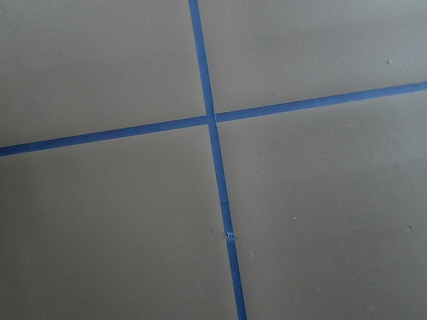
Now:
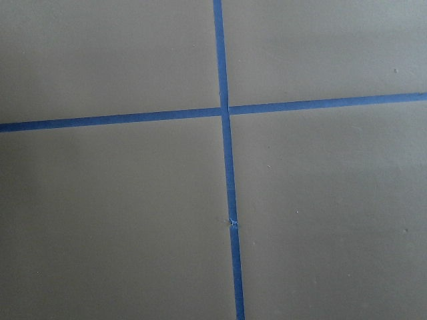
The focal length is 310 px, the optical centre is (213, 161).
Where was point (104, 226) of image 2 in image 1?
[95, 248]
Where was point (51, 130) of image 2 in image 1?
[31, 153]
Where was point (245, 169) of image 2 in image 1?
[237, 177]
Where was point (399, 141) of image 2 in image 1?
[396, 135]
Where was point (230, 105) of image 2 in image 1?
[216, 112]
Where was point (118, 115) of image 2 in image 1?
[99, 132]
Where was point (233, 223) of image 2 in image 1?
[229, 234]
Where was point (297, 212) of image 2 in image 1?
[294, 218]
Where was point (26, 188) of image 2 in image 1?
[11, 215]
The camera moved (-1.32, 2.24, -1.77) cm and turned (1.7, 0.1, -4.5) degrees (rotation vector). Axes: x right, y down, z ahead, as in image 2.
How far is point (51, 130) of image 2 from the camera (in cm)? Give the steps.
Match in image 1: (31, 153)
Lens distortion: small
Without the rotation = (31, 153) rotated by (-1.7, -0.1, 4.5) degrees = (31, 148)
Parallax in x = 31 - 51 = -20 px
Pixels from centre = 31 - 213 = -182 px
Depth = (focal length * move right - pixels from centre * move ahead) / parallax = (310 * (-1.32) - (-182) * (-1.77)) / (-20) = (-409.2 - 322.14) / (-20) = -731.34 / (-20) = 36.6 cm
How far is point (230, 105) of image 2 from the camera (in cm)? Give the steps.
Match in image 1: (216, 112)
Lens distortion: small
Without the rotation = (216, 112) rotated by (-1.7, -0.1, 4.5) degrees = (219, 122)
Parallax in y = 122 - 105 = 17 px
Pixels from centre = 122 - 161 = -39 px
Depth = (focal length * move down - pixels from centre * move ahead) / parallax = (310 * 2.24 - (-39) * (-1.77)) / 17 = (694.4 - 69.03) / 17 = 625.37 / 17 = 36.8 cm
